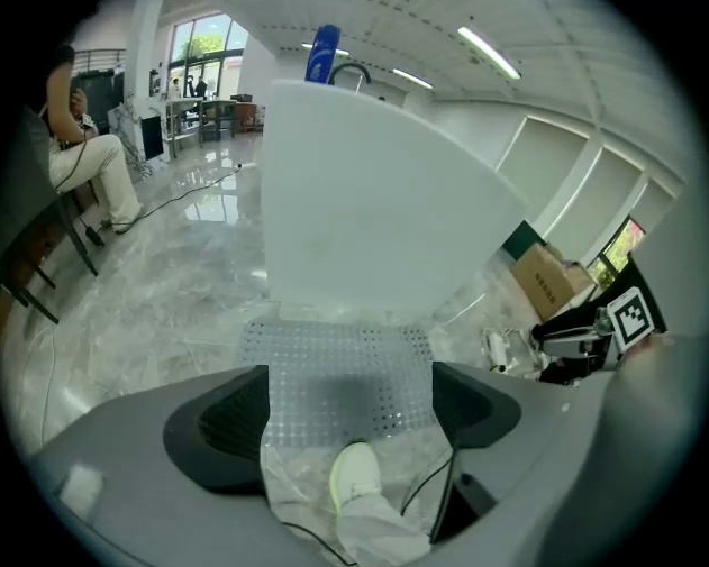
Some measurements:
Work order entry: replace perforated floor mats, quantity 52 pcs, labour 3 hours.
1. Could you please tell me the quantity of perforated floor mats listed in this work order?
The work order lists 52 pcs of perforated floor mats.
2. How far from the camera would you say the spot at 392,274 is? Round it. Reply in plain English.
The camera sees the spot at 392,274 at a depth of 0.50 metres.
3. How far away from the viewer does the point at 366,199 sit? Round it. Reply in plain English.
The photo places the point at 366,199 at a depth of 0.32 metres.
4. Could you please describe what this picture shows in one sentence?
A fisheye view from a gripper shows a bright indoor room with a large pale panel in the middle, a seated person on the left, a cardboard box on the right and someone's foot at the bottom.
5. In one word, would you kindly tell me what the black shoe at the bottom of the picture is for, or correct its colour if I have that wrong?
White
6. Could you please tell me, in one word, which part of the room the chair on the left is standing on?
Floor
